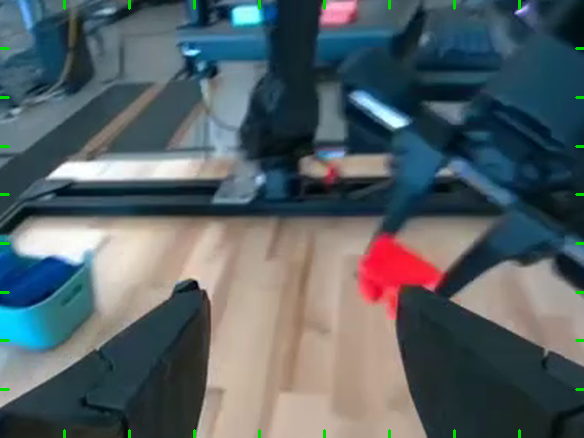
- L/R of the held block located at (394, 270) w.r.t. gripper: Right
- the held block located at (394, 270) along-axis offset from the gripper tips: 14.2 cm
